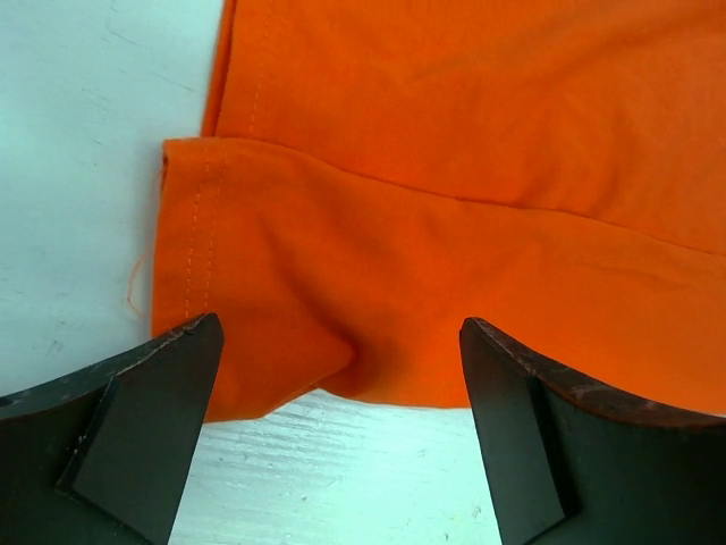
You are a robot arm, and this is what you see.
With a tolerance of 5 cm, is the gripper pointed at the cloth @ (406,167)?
Yep
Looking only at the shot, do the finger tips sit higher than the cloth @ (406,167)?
Nope.
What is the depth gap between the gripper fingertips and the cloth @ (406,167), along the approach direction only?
The cloth @ (406,167) is 7.2 cm ahead.
